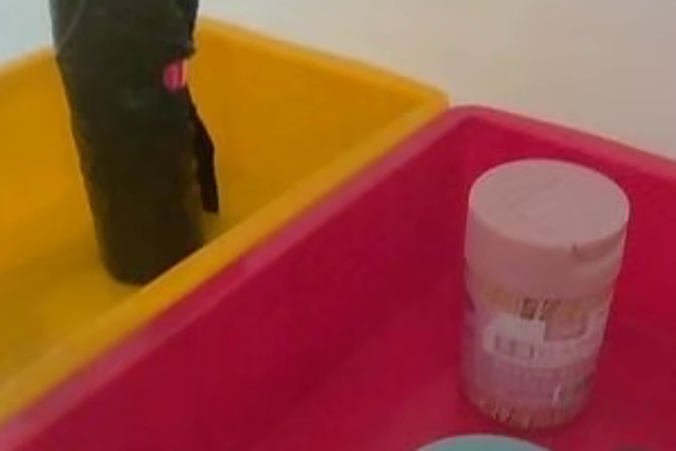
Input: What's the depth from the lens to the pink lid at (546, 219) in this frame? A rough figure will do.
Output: Around 27 centimeters.
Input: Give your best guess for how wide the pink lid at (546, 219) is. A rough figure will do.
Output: Around 5 centimeters.
